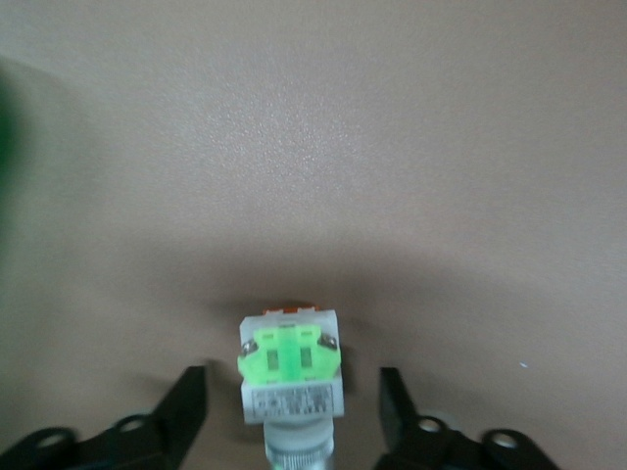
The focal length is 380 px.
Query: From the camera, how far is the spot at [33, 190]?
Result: around 15.2 centimeters
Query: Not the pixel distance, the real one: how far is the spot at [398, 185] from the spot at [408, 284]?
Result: around 4.1 centimeters
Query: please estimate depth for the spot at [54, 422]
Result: around 16.4 centimeters
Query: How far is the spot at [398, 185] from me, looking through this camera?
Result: around 15.5 centimeters
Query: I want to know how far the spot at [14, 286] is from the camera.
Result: around 15.7 centimeters
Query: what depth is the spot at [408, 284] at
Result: around 15.9 centimeters
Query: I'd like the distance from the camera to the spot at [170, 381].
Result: around 16.3 centimeters
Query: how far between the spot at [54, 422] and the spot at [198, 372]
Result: around 7.4 centimeters
